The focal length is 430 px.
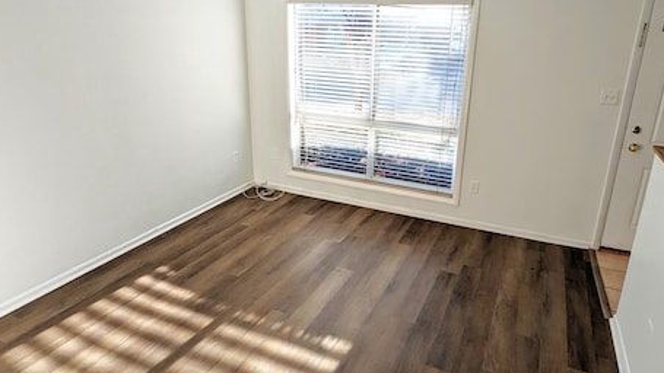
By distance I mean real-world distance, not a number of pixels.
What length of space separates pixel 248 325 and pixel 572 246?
2.62 m

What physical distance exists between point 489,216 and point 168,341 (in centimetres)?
266

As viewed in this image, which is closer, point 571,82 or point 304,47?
point 571,82

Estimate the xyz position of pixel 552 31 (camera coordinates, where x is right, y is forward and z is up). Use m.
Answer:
(1.62, 3.03, 1.14)

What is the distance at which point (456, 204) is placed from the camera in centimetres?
379

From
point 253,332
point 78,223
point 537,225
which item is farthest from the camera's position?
point 537,225

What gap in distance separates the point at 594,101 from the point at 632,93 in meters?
0.24

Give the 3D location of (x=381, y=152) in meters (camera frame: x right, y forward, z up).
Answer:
(0.48, 4.09, 0.33)

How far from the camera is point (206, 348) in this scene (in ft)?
7.85

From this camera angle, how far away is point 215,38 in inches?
149

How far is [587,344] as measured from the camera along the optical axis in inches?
94.0

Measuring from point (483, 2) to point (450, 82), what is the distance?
2.16ft

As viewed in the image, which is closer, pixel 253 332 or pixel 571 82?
pixel 253 332

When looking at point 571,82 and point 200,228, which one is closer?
point 571,82

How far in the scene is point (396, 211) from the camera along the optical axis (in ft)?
13.4

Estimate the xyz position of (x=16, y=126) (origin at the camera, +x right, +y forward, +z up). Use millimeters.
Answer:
(-1780, 2507, 348)

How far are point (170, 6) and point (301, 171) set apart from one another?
1940 mm

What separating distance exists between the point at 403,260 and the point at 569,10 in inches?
85.9

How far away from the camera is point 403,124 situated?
3861mm

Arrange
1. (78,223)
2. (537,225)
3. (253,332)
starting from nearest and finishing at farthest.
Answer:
(253,332) → (78,223) → (537,225)

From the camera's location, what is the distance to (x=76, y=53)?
273cm

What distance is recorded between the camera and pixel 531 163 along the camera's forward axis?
3396 millimetres

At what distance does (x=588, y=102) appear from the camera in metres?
3.09
